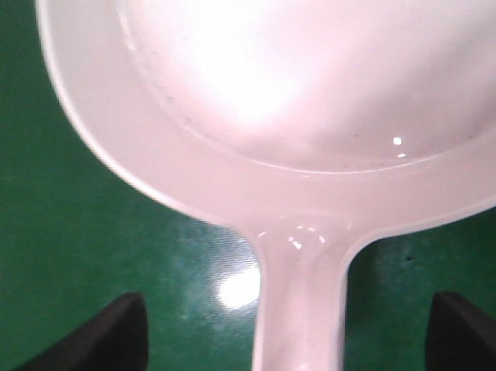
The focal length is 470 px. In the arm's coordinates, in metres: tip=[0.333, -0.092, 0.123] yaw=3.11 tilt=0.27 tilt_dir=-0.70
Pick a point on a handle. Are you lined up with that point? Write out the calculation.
Handle: pixel (298, 343)
Where the gripper would land: (310, 278)
Offset right in the picture ≈ -0.002 m
Offset up in the picture ≈ -0.021 m
Picture right, in the arm's axes = (cos(yaw), sin(yaw)) = (cos(3.11), sin(3.11)) = (-1.000, 0.032)
Picture up, in the arm's axes = (-sin(yaw), cos(yaw)) = (-0.032, -1.000)
Move = offset right * picture right + offset up * picture up = -0.002 * (-1.000, 0.032) + (-0.021) * (-0.032, -1.000) = (0.003, 0.021) m
Target = tip + move = (0.333, -0.092) + (0.003, 0.021) = (0.336, -0.071) m
Distance to move = sqrt(0.003^2 + 0.021^2) = 0.021 m
Lined up (within 0.02 m)? 0.021 >= 0.02, so no
